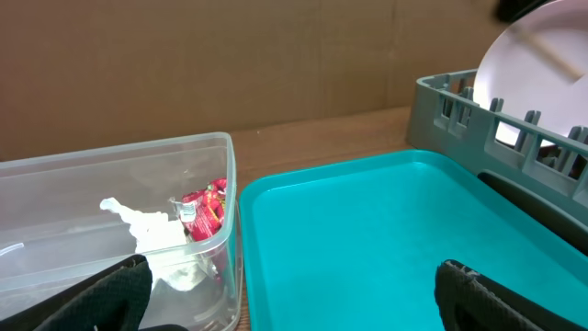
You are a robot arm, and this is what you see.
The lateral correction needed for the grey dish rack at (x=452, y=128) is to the right.
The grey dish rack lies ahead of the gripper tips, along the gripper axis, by 32.6 cm.
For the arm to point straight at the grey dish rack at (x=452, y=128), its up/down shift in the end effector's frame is 6.3 cm down.
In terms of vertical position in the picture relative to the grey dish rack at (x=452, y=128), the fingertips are further down.
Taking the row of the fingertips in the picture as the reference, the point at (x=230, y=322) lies below it.
